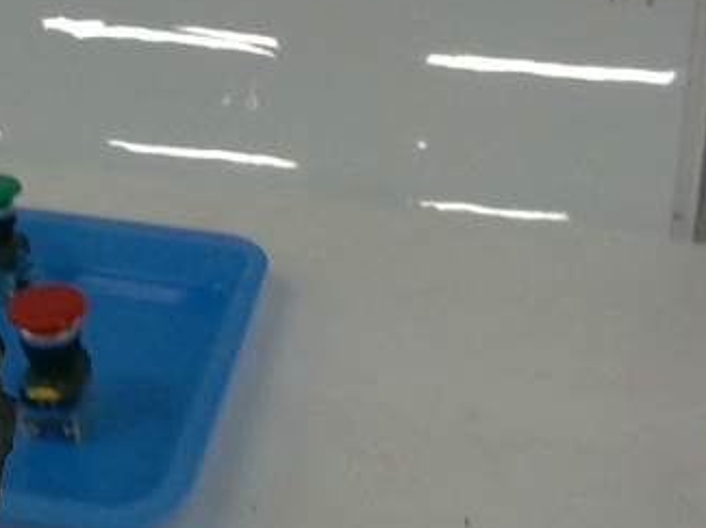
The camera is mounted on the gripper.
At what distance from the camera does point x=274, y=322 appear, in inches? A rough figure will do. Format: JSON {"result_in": 22}
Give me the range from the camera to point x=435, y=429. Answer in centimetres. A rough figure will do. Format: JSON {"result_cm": 50}
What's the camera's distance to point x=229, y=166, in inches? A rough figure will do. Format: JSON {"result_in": 29}
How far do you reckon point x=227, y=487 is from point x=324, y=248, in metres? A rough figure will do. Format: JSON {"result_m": 0.25}
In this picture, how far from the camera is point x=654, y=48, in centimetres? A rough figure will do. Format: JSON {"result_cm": 73}
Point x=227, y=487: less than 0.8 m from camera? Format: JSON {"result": true}
